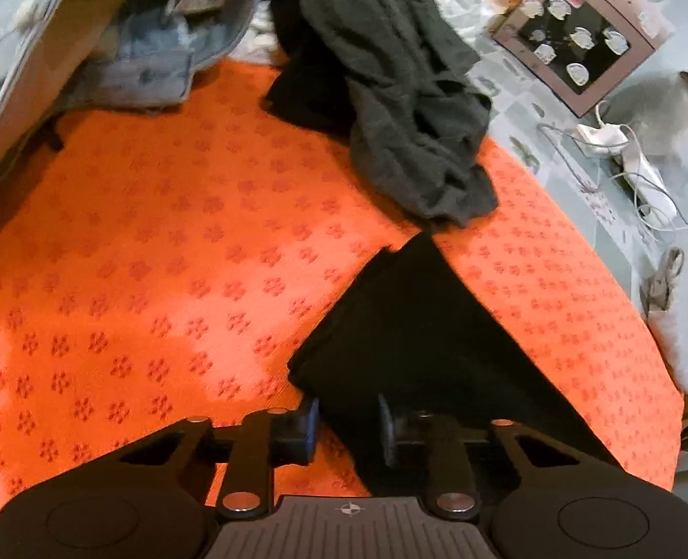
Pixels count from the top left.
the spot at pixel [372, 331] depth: 18.7 cm
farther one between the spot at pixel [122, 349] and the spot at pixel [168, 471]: the spot at pixel [122, 349]
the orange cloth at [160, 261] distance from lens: 17.9 cm
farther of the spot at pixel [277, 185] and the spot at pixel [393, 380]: the spot at pixel [277, 185]
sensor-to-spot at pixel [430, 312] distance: 20.4 cm
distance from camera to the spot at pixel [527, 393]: 20.8 cm
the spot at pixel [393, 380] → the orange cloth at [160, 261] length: 13.8 cm
